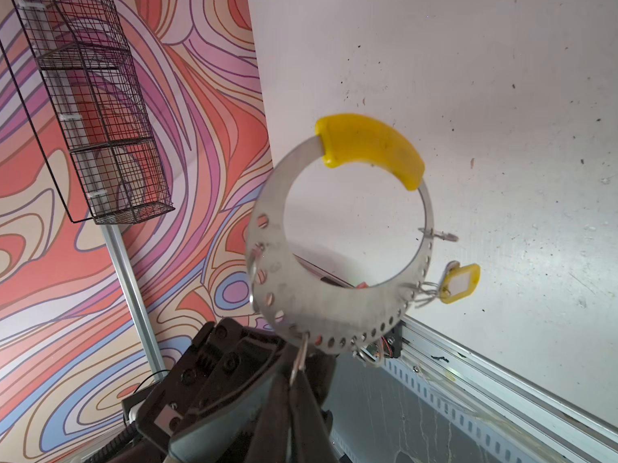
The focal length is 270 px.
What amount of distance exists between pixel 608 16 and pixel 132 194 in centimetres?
65.8

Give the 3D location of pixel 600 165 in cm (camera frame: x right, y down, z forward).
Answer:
(22.1, -4.7, 22.8)

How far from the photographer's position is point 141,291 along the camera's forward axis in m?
0.582

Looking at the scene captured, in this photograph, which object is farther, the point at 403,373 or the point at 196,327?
the point at 196,327

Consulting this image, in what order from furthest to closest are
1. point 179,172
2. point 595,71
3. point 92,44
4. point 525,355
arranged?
point 179,172 > point 92,44 > point 525,355 > point 595,71

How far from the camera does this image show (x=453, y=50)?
28.4 cm

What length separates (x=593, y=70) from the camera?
21.8 cm

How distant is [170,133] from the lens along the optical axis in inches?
22.21

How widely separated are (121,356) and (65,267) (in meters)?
0.223

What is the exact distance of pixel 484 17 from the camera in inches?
10.18

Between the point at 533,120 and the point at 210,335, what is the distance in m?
0.307

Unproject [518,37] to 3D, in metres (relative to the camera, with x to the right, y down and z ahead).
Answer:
(0.174, -0.153, 0.245)

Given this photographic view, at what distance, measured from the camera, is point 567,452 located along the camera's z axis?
0.990ft

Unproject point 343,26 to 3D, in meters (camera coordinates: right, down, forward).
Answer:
(0.046, -0.268, 0.384)

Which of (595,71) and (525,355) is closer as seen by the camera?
(595,71)

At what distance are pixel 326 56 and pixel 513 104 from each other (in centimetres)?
26.9

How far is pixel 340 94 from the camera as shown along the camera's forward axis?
0.423m

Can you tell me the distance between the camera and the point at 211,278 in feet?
2.207

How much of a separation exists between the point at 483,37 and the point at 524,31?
0.031m

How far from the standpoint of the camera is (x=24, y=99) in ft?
1.365

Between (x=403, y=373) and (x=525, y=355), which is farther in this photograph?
(x=403, y=373)

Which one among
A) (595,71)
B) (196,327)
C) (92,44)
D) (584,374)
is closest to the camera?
(595,71)

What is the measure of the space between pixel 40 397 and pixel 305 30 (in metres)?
0.830
